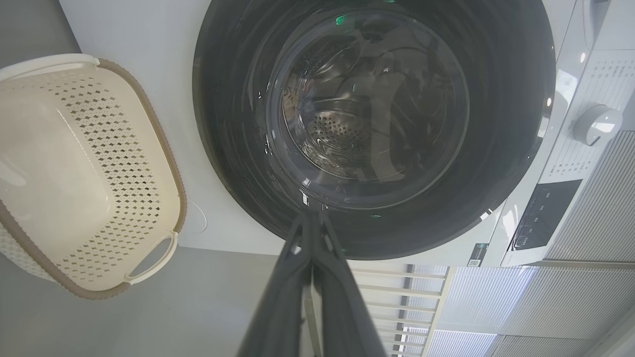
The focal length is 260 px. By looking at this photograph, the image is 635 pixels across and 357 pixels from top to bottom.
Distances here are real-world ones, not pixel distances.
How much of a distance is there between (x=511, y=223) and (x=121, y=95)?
2.065 ft

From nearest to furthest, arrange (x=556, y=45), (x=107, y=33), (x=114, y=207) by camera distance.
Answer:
(x=556, y=45) → (x=107, y=33) → (x=114, y=207)

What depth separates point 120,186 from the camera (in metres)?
0.44

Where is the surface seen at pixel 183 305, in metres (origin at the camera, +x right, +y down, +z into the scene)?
(-0.336, 0.322, 0.636)

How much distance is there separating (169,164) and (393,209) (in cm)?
38.0

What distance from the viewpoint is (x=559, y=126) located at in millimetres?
315

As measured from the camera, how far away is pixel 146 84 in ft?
1.24

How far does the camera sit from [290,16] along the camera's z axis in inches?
11.56

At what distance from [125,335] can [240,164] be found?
0.42 metres

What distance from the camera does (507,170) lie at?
1.056ft

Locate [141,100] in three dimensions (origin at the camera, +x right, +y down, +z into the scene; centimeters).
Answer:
(-25.6, -11.4, 36.2)

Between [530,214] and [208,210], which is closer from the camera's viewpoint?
[530,214]

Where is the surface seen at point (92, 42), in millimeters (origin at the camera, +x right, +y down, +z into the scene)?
(-334, -201, 356)

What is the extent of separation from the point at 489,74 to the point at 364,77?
0.490 feet

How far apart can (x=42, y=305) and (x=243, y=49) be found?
1.485 ft

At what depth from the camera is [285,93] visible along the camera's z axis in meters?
0.37

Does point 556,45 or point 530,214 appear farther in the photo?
point 530,214

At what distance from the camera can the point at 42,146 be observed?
0.34 metres

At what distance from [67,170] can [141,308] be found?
306mm

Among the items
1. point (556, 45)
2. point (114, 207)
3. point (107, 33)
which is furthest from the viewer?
point (114, 207)

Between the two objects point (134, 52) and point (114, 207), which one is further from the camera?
point (114, 207)

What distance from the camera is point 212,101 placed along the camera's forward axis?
33.6 cm

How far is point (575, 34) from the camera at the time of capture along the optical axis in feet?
0.85
